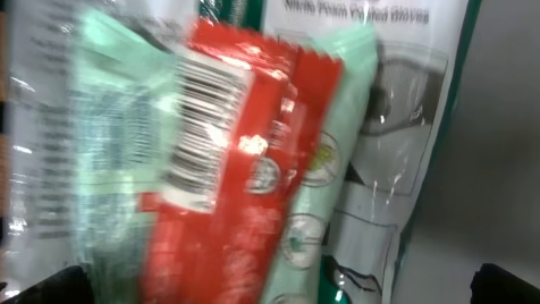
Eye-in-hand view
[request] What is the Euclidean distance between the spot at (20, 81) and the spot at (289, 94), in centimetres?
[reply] 7.8 cm
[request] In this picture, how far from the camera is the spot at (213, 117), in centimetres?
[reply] 7.7 cm
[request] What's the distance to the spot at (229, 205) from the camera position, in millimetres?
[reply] 77 mm
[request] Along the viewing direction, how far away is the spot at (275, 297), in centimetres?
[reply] 8.2 cm
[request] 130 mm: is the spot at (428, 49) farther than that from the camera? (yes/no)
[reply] no
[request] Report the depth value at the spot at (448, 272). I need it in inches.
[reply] 4.4 in
